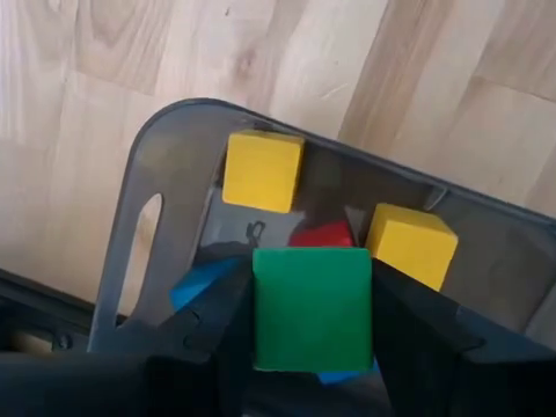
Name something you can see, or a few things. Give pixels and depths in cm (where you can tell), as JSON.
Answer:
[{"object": "grey tray", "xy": [143, 156], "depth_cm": 19.7}, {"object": "red block", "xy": [323, 235]}, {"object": "green cube", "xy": [314, 304], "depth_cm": 9.0}]

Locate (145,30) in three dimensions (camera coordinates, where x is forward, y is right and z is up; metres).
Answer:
(0.181, -0.064, 0.086)

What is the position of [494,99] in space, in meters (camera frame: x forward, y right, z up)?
(0.171, 0.097, 0.049)

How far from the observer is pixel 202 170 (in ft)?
0.640

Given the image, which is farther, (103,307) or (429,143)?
(103,307)

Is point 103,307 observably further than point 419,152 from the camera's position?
Yes

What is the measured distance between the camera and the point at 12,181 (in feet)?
0.688

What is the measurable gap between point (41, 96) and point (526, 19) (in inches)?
9.25

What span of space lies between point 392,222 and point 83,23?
0.574ft

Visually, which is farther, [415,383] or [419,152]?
[419,152]

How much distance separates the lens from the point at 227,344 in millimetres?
67

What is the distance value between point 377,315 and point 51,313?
193 mm

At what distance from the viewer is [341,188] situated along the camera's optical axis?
0.620 feet

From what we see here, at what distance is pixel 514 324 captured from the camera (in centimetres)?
19.7

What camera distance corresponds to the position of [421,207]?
0.612 feet

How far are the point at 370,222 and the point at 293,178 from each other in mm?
57

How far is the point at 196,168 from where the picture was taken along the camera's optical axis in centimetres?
19.5

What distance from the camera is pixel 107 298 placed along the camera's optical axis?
0.706 ft
